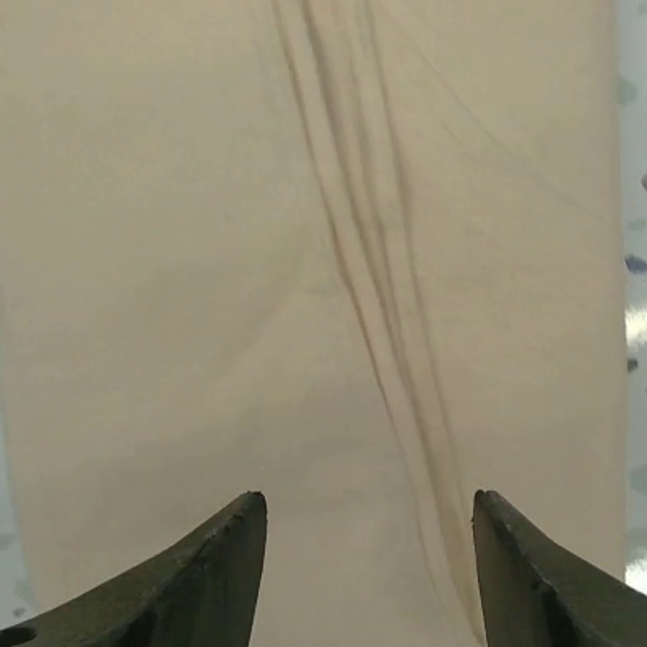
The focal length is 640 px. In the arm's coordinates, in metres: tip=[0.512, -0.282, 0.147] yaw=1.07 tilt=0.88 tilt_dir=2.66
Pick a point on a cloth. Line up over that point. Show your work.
Cloth: pixel (299, 239)
Where the gripper would land: (383, 470)
Gap right in the image: about -0.031 m
Gap up in the image: about 0.084 m
Image right, in the arm's axes = (cos(yaw), sin(yaw)) = (cos(1.07), sin(1.07)) = (0.480, 0.877)
Image up, in the arm's axes = (-sin(yaw), cos(yaw)) = (-0.877, 0.480)
Move = gap right * image right + gap up * image up = -0.031 * (0.480, 0.877) + 0.084 * (-0.877, 0.480) = (-0.089, 0.013) m
New position = tip + move = (0.512, -0.282) + (-0.089, 0.013) = (0.423, -0.269) m
Distance to move = sqrt((-0.089)^2 + 0.013^2) = 0.090 m
Already lined up (within 0.02 m)? 0.090 >= 0.02, so no
